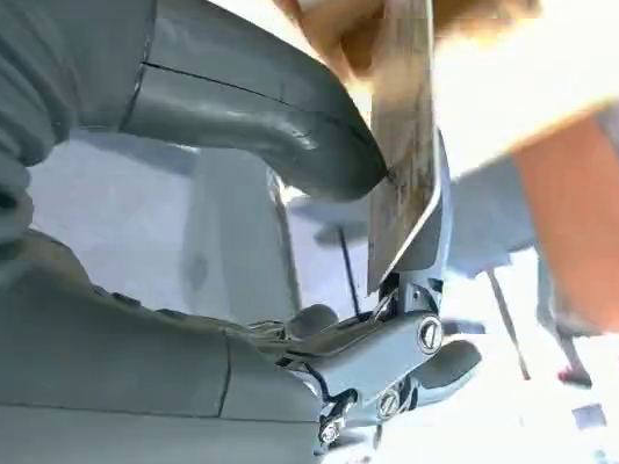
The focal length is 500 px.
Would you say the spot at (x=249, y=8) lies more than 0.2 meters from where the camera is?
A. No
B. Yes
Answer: B. Yes
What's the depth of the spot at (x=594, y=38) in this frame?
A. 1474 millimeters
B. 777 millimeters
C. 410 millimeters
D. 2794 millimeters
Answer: C. 410 millimeters
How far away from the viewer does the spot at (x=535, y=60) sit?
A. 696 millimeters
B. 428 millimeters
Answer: B. 428 millimeters
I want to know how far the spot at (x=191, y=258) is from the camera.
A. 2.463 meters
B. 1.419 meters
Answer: B. 1.419 meters
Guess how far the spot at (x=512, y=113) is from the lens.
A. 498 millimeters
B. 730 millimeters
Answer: A. 498 millimeters
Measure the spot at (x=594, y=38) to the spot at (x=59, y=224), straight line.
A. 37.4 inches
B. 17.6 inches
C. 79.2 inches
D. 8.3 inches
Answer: C. 79.2 inches
